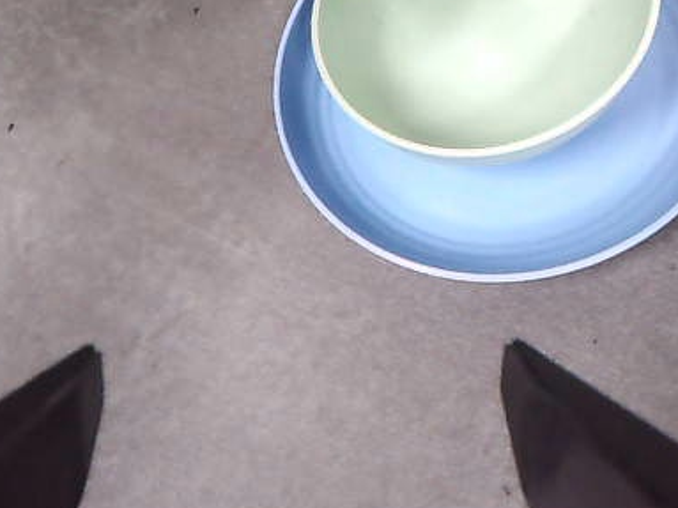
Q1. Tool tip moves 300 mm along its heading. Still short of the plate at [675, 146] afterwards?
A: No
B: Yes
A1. A

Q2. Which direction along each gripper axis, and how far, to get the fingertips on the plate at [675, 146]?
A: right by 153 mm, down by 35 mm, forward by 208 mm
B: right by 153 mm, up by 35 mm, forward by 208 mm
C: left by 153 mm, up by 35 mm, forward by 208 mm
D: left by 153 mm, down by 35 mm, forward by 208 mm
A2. A

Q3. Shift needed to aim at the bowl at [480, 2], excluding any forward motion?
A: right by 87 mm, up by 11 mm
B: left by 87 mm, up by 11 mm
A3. A

